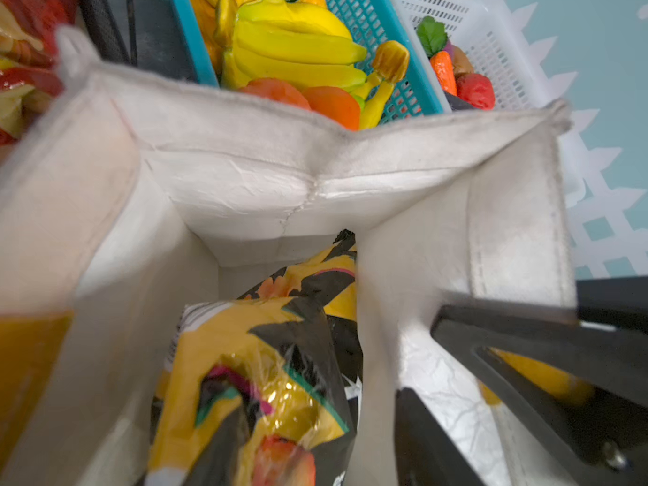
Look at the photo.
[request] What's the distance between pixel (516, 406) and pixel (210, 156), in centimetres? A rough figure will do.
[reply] 14 centimetres
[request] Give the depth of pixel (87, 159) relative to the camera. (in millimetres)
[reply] 73 millimetres
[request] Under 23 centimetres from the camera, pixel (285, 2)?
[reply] No
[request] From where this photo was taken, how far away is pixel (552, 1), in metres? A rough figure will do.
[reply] 0.47 metres
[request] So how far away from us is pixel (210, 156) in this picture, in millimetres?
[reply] 101 millimetres
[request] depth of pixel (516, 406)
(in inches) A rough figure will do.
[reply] 5 inches
